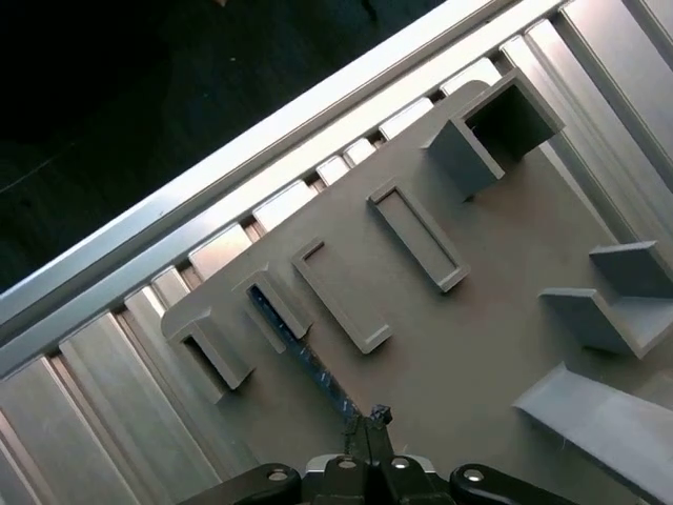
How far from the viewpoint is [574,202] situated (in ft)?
0.693

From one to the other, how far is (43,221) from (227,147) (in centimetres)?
103.9

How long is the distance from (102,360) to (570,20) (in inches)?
11.93

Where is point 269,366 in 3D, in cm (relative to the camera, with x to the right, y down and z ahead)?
(-3.2, 5.3, 20.4)

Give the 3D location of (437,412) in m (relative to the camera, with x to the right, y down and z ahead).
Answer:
(0.051, 0.076, 0.205)

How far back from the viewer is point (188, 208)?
0.213 metres

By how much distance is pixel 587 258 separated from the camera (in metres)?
0.210

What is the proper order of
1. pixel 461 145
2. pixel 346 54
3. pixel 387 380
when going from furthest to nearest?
pixel 346 54, pixel 387 380, pixel 461 145

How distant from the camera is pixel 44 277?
0.208 m

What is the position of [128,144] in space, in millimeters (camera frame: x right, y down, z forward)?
(-508, -280, 1020)

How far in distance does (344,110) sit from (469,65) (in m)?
0.071

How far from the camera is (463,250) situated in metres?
0.209

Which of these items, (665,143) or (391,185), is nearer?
(391,185)

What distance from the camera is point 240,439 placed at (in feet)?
0.675

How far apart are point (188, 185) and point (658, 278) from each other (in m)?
0.222

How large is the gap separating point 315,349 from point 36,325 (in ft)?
0.466

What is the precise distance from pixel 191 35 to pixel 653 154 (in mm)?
1099

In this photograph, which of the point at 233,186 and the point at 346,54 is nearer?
the point at 233,186

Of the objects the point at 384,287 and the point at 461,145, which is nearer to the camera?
the point at 461,145

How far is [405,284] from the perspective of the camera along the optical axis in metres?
0.207

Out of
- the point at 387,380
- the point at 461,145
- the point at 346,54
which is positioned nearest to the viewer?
the point at 461,145

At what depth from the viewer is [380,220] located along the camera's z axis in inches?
8.20

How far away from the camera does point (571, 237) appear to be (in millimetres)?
210
